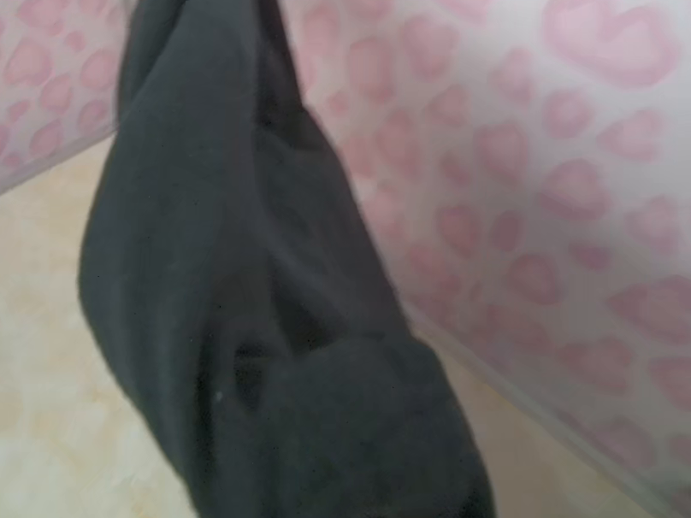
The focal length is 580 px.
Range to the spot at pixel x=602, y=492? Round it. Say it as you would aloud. Sixty-five centimetres
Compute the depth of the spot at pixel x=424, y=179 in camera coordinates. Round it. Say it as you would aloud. Sixty-five centimetres
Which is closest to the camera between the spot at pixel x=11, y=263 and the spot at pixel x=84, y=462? The spot at pixel x=84, y=462
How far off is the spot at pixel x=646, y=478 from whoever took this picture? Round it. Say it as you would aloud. Sixty-eight centimetres
